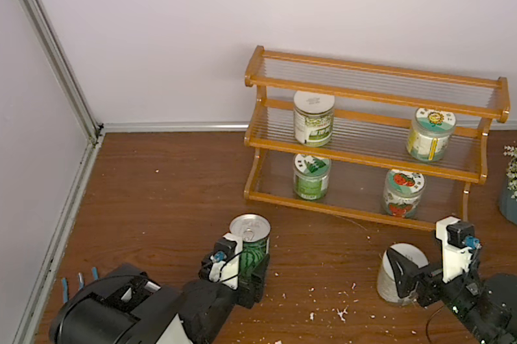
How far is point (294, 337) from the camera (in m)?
0.886
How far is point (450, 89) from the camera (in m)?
0.903
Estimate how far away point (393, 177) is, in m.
0.996
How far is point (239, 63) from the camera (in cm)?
92.1
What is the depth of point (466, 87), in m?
0.905
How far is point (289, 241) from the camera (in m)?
1.010
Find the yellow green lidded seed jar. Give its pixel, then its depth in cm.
(431, 133), 90.6 cm
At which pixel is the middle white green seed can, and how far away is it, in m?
(313, 111), 0.919 m
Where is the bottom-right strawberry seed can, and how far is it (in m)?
(401, 198), 0.985 m
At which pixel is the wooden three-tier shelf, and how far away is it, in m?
(376, 144), 0.990 m
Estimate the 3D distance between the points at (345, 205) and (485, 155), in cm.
31.1
